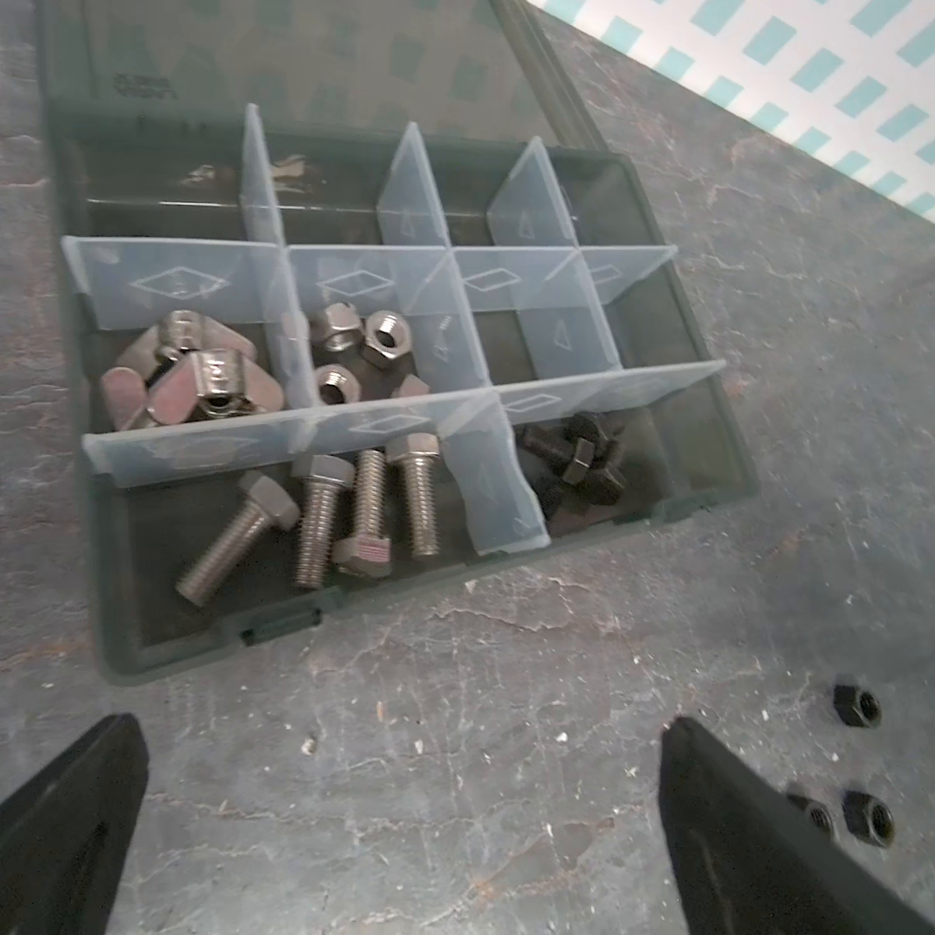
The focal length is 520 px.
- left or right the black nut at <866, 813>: right
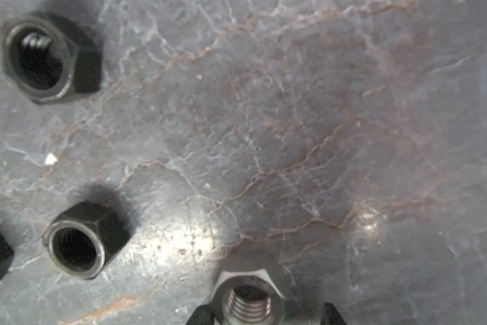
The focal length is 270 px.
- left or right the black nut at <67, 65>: left
